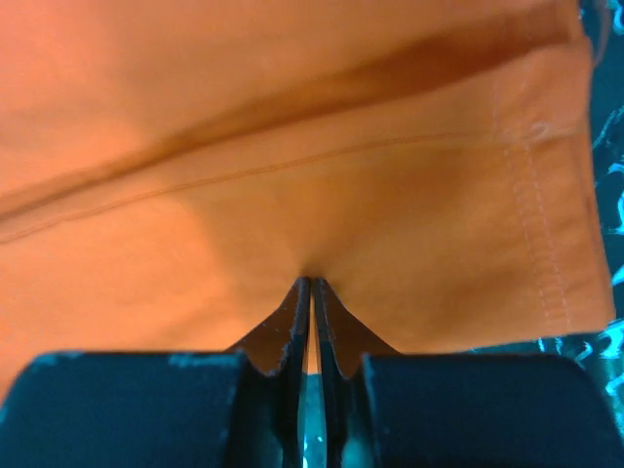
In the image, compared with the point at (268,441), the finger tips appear higher.
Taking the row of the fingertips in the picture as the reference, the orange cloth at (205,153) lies above it.
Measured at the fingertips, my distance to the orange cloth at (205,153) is 6.4 cm.
